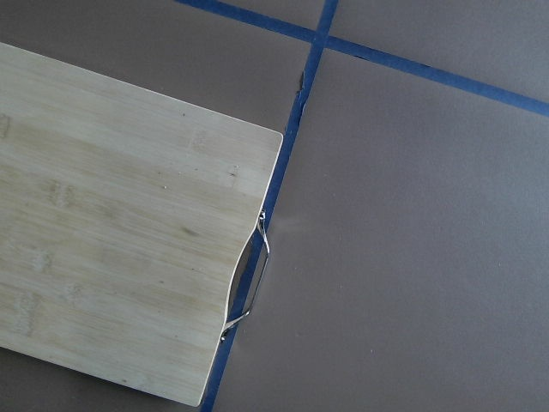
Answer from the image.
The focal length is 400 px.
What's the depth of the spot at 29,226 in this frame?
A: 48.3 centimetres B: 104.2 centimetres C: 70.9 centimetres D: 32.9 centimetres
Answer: D
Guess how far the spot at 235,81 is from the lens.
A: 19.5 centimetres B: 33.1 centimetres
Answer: B
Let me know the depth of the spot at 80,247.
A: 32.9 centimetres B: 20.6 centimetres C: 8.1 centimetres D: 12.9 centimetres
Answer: A
